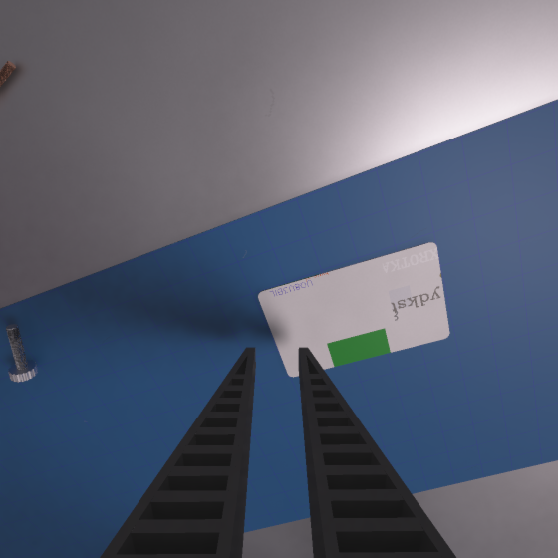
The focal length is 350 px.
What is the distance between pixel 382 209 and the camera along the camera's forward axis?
0.153 metres

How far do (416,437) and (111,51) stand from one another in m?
0.243

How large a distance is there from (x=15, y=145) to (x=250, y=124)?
0.320 feet

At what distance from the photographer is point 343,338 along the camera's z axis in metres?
0.179

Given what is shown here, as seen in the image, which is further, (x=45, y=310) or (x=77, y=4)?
(x=45, y=310)

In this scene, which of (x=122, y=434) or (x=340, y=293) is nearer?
(x=340, y=293)

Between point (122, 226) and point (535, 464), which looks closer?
point (122, 226)

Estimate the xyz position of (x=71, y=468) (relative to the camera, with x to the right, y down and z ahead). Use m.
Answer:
(-0.131, 0.120, 0.221)

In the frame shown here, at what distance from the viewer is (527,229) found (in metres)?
0.156

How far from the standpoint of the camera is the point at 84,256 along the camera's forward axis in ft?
0.536

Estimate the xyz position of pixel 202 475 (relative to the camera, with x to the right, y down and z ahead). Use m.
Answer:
(-0.021, 0.053, 0.094)

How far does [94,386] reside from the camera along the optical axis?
194 mm

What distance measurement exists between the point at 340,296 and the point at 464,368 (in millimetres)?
82

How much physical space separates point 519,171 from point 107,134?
6.73 inches

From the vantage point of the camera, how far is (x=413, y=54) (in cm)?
13.0

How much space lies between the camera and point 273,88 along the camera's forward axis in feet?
0.442

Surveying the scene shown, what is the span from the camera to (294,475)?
0.222 meters

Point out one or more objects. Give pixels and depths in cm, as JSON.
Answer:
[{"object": "bolt", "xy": [22, 363], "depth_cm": 17.9}, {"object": "card", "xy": [360, 309], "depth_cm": 17.2}]
